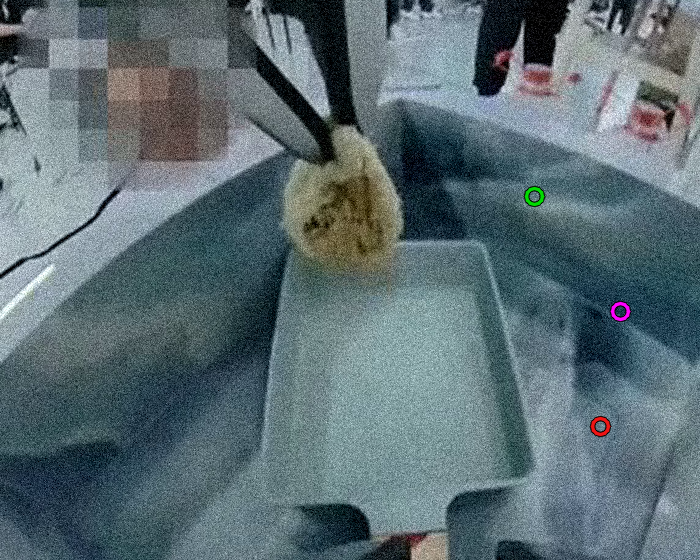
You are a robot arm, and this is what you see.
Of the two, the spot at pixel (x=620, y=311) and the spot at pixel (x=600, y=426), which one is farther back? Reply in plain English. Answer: Between the spot at pixel (x=620, y=311) and the spot at pixel (x=600, y=426), the one lying at greater depth is the spot at pixel (x=620, y=311).
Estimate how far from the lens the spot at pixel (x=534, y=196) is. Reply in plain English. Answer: Relative to the camera, the spot at pixel (x=534, y=196) sits at a depth of 0.285 m.
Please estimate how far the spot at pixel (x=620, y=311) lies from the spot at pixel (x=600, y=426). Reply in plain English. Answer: A straight line from the spot at pixel (x=620, y=311) to the spot at pixel (x=600, y=426) would be 0.118 m long.
